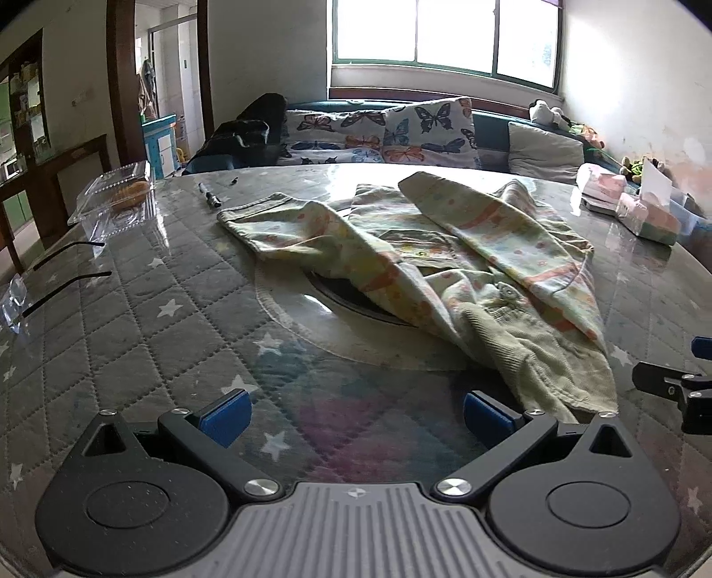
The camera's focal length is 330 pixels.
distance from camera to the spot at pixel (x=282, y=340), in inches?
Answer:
~8.8 in
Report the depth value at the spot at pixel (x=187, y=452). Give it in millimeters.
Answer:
~72 mm
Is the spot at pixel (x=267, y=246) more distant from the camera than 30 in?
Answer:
No
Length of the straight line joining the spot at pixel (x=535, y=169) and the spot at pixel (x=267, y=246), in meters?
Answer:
~2.047 m
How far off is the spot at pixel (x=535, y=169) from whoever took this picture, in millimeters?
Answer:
~1736 mm
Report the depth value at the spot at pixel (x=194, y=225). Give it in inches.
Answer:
~14.8 in
